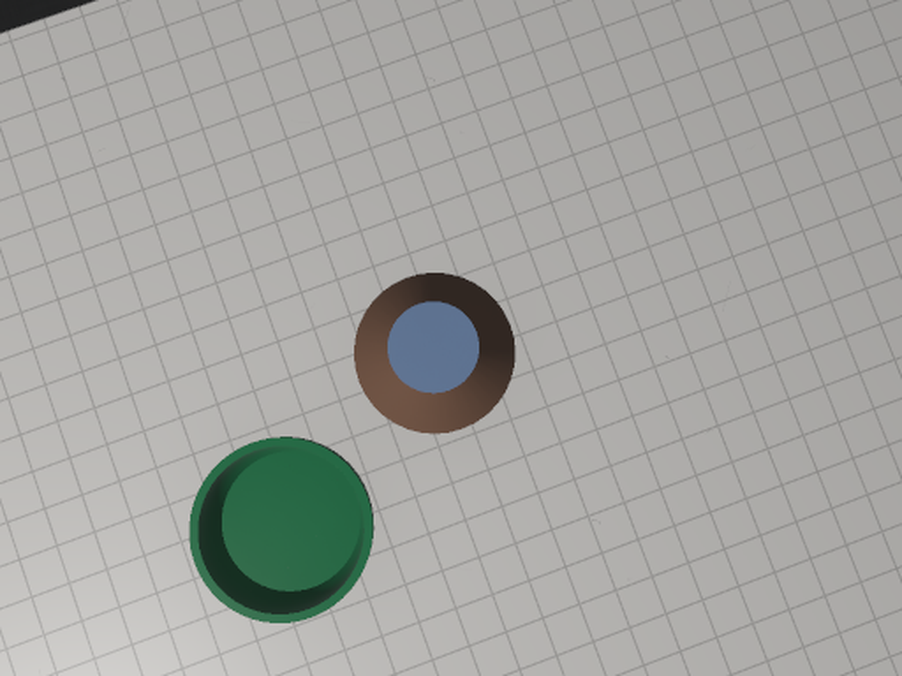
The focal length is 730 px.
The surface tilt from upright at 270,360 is 90 deg.
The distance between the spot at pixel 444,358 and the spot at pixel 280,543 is 18 cm.
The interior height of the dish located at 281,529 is 2 cm.
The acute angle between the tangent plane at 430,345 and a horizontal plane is 0 deg.
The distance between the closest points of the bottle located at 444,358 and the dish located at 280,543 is 3 cm.
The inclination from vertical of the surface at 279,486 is 90 deg.
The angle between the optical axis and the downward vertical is 4 deg.
